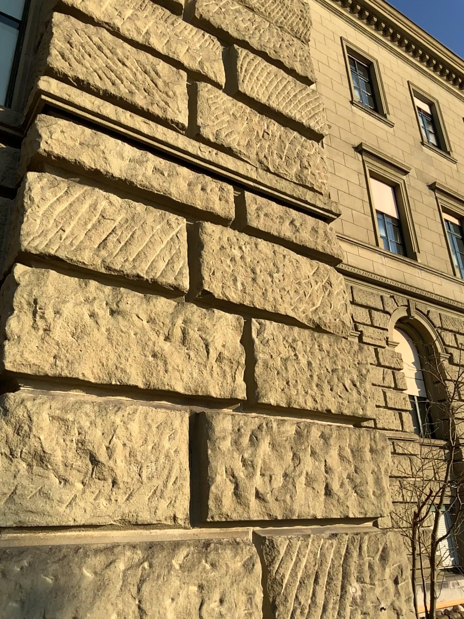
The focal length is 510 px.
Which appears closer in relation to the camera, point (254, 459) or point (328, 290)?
point (254, 459)

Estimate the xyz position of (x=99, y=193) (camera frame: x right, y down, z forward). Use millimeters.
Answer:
(-618, -513, 2410)

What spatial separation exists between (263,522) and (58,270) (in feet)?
4.55

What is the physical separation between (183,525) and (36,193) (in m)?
1.53

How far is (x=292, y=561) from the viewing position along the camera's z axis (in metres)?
2.20

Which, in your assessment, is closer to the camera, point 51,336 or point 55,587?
point 55,587

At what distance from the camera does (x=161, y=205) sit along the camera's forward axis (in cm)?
261

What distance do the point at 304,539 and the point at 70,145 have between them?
2061mm

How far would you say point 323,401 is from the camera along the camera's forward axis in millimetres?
2639

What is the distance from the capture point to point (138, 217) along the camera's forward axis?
248cm

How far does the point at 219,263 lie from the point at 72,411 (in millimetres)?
1091

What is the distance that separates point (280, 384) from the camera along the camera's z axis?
253cm

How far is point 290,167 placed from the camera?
336cm

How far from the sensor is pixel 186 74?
3053 millimetres

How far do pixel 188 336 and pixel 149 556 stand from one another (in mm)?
915

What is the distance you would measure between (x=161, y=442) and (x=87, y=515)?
15.6 inches

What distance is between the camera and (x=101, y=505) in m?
1.85

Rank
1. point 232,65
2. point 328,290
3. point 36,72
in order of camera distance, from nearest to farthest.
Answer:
point 36,72 → point 328,290 → point 232,65

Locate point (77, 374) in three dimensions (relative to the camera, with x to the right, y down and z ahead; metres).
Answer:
(-0.59, 0.28, 1.98)

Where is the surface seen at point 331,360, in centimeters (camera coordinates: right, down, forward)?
(55, 31, 281)

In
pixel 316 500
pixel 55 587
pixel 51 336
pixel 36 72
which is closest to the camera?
pixel 55 587

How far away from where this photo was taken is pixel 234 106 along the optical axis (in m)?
3.26

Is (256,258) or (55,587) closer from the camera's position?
(55,587)
